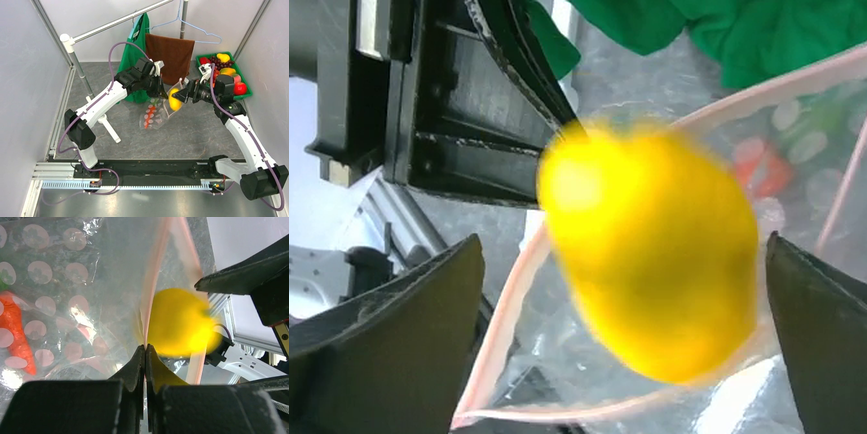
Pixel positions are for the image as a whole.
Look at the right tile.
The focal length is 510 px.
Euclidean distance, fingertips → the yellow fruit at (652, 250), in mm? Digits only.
10

